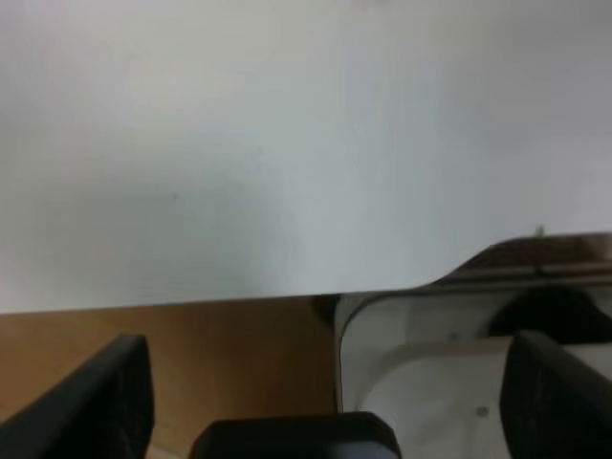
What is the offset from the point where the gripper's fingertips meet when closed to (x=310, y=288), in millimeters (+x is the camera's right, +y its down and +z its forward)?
(-4, 1, 198)

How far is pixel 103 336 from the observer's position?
338mm

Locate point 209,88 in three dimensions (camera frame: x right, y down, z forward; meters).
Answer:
(-0.054, -0.076, 0.307)

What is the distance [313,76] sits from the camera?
0.31 meters

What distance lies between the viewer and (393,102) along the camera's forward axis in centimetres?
31.3

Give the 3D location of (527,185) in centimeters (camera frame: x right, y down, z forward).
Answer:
(11.9, -2.6, 32.1)

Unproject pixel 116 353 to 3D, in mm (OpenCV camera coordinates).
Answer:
(-36, 22, 109)

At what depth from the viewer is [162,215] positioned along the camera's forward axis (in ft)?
1.04

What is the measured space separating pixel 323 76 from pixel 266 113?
3.6 cm

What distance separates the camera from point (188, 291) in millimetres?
320

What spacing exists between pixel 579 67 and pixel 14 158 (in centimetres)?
30.4

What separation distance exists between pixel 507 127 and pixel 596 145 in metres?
0.05

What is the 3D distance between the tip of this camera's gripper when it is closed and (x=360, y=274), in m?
0.20

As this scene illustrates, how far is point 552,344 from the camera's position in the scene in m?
0.11

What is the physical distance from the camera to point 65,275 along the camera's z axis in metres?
0.32

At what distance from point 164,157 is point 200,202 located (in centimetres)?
3.0

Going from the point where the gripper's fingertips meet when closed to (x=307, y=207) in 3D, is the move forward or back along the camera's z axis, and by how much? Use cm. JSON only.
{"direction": "forward", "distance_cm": 19.5}

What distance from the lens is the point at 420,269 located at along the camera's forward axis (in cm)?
32.3

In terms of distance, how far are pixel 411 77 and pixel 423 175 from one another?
0.172 feet

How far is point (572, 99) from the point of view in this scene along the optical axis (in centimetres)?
31.7

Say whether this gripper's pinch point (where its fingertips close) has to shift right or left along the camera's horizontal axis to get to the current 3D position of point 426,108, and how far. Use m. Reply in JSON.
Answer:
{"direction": "right", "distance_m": 0.059}

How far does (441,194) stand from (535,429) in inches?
8.72
